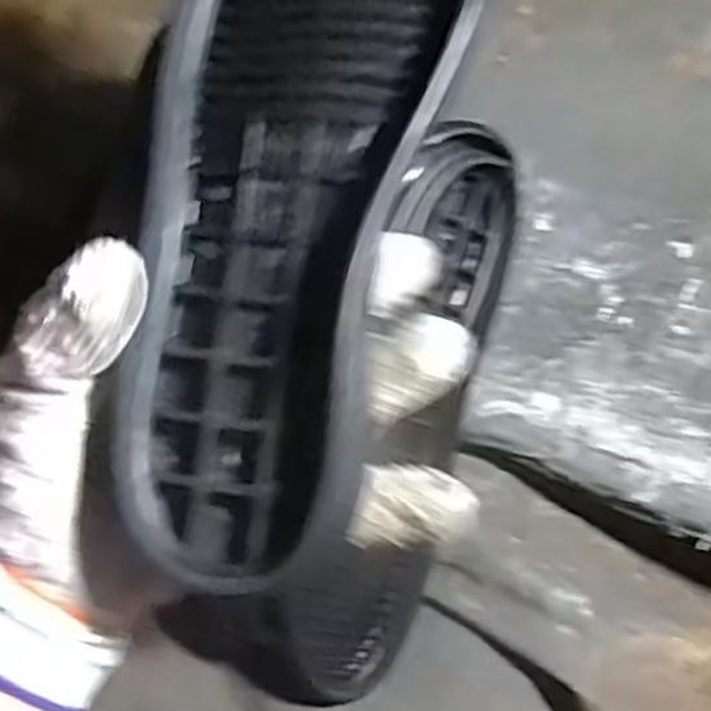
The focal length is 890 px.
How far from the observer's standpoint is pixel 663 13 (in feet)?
1.99

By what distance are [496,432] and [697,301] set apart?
0.14m

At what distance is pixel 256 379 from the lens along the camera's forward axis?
0.29 meters

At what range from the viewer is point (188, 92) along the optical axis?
0.30 meters

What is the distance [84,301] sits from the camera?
248 mm

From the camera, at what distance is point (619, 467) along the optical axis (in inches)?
19.14

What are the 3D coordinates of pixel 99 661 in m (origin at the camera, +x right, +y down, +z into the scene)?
(-0.093, 0.110, 0.311)

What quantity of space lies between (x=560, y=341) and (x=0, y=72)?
38.2 cm

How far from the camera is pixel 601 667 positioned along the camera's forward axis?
46.8cm

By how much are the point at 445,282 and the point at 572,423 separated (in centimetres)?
10.6

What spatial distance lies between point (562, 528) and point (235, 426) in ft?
0.97

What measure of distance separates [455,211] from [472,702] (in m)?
0.25

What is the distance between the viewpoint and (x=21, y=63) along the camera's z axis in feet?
1.84

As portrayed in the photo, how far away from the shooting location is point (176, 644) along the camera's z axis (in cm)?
49.8

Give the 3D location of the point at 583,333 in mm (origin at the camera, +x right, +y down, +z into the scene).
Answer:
(125, -11, 507)

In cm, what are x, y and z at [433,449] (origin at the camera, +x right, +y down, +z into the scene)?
(3.9, 5.0, 47.2)

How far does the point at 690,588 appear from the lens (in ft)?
1.75
